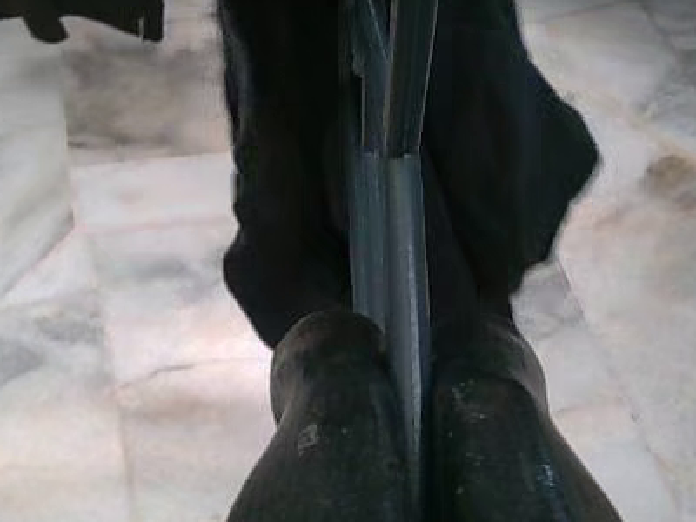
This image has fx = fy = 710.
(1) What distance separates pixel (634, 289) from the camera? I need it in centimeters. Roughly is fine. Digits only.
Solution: 94
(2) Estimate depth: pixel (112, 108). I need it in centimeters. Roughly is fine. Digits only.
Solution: 113
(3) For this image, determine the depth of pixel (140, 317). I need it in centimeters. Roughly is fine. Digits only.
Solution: 93
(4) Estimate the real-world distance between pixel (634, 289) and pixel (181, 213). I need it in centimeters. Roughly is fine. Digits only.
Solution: 63
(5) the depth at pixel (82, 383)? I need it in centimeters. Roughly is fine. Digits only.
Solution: 89
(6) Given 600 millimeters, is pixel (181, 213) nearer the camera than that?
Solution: no
